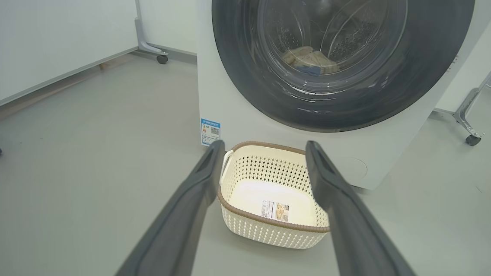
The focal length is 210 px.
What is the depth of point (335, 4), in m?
0.43
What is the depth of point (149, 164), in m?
0.65
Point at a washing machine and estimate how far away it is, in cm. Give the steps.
Position in the image: (330, 39)
Opposite edges: (198, 77), (441, 77)
Size in pixels = 441 - 198 = 243 px
True size ≈ 53.8 cm
Depth = focal length * true size / size in pixels = 210 * 53.8 / 243 = 46.5 cm
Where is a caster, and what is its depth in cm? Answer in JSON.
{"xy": [161, 58], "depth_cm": 127.4}
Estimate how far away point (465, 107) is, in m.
1.05
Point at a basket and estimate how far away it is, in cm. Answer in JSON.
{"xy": [253, 206], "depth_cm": 57.0}
